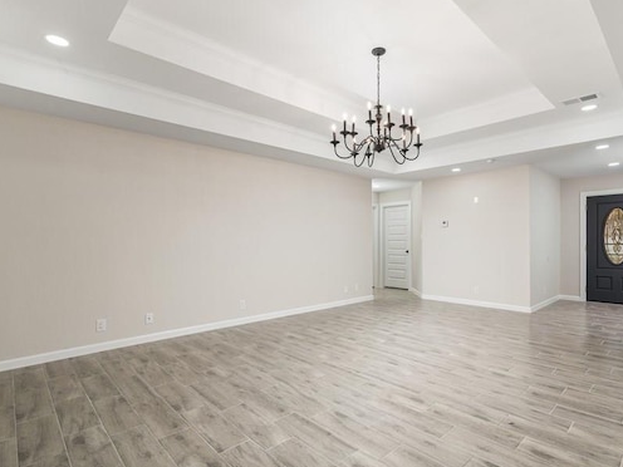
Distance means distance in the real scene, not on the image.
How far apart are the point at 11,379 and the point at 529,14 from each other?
5116 millimetres

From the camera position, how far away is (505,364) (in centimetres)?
332

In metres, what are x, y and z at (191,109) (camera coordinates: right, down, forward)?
(-1.35, -1.41, 4.16)

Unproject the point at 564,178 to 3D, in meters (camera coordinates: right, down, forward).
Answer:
(5.40, -1.16, 7.08)

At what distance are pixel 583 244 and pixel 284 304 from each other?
20.4ft

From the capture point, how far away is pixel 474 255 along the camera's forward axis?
651 cm

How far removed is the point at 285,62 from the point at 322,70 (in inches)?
15.8

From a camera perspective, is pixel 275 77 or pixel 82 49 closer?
pixel 82 49

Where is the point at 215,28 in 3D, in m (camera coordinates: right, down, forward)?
(-0.81, -1.77, 3.14)

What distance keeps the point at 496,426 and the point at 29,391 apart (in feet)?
12.0

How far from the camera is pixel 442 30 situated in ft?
9.77

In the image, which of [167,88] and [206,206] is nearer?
[167,88]

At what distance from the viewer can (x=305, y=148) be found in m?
5.28

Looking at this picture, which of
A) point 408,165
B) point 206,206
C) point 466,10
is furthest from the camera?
point 408,165

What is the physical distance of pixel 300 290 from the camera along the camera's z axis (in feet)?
19.8

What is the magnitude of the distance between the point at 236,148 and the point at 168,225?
141 centimetres

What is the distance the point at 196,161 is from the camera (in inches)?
193

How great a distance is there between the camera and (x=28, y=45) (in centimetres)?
316

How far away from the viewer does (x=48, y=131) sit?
3.91 m

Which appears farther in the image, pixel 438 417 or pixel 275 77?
pixel 275 77

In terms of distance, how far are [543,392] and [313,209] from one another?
14.3 feet

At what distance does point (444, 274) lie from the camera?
23.0 ft

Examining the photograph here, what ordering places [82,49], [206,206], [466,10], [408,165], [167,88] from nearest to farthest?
[466,10] → [82,49] → [167,88] → [206,206] → [408,165]
